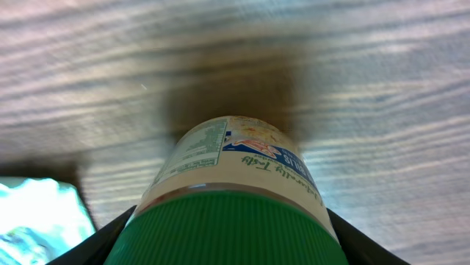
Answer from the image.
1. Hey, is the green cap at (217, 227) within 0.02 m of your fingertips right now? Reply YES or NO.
NO
